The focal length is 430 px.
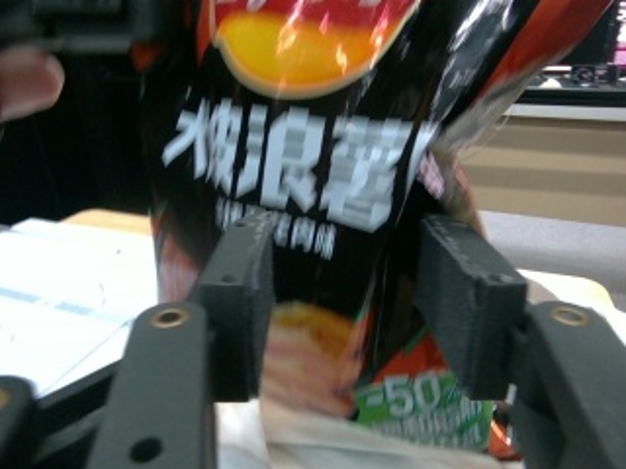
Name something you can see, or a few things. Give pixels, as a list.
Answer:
- chip bag (319,184)

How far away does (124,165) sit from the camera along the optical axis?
5.002 ft

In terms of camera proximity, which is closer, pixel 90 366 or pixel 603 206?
pixel 90 366

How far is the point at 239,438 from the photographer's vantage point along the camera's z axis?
224 millimetres

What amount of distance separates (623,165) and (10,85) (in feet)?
5.438

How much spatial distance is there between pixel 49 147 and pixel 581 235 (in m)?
2.360

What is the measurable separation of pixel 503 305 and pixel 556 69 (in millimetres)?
1916

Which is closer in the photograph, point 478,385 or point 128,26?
point 478,385

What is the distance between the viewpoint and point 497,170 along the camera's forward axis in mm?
1499

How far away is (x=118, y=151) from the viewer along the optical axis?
1502mm

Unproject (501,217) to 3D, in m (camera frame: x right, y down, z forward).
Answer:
(1.054, -0.093, 2.344)

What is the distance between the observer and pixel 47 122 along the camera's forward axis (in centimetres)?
137.8

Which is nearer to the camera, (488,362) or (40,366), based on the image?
(488,362)

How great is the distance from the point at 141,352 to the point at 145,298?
43.4 centimetres

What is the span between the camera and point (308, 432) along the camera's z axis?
280 mm

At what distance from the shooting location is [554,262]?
190.6cm

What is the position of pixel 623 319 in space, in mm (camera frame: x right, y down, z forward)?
(294, 81, 394)

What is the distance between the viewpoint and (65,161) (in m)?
1.439
